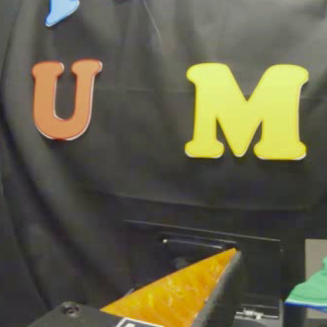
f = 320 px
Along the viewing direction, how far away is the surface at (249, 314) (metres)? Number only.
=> 0.690
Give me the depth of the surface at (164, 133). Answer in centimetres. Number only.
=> 100.8
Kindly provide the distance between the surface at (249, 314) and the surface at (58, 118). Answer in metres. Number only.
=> 0.947
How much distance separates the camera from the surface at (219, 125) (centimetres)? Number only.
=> 93.6
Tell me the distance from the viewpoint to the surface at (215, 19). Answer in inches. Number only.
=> 35.9
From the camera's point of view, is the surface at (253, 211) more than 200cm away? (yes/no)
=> No.
